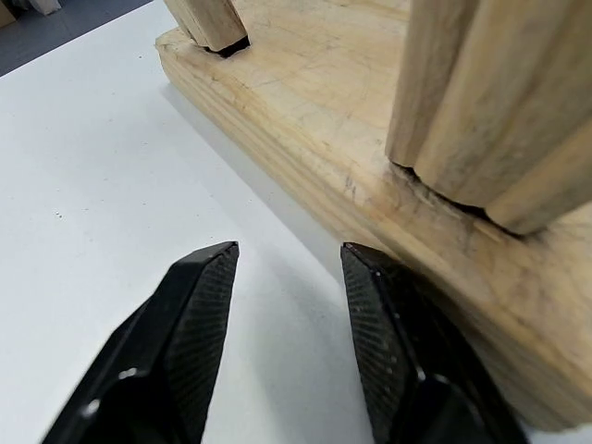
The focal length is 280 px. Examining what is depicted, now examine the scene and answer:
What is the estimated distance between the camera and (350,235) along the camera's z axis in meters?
0.097

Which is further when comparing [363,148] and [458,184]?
[363,148]

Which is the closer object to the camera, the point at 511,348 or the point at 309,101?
the point at 511,348

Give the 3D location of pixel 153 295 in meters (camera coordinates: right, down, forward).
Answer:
(-0.032, 0.013, 0.063)

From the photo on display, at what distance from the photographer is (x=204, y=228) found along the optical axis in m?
0.126

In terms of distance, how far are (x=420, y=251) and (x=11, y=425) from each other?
0.468 ft

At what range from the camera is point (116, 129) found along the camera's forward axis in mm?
178

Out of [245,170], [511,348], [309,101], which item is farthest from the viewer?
[245,170]

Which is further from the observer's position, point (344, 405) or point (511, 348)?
point (344, 405)

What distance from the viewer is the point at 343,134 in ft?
0.315

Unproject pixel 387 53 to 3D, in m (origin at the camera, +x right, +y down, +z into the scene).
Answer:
(0.040, -0.080, 0.122)

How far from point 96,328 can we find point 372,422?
10.3 cm

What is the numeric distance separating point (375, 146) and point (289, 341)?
70 mm

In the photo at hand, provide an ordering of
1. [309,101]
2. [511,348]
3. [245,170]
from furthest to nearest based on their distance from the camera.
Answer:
[245,170] → [309,101] → [511,348]

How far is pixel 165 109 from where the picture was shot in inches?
7.18

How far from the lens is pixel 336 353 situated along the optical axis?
9.0 centimetres

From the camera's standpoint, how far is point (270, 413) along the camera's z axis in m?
0.084

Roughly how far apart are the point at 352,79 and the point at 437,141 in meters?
0.066

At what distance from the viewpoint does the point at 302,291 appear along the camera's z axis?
0.338 ft

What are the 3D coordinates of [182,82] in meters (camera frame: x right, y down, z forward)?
(-0.068, -0.092, 0.169)

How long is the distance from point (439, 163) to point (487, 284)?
0.030 meters

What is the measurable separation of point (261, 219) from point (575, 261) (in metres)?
0.101

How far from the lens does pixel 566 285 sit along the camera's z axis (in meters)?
0.061
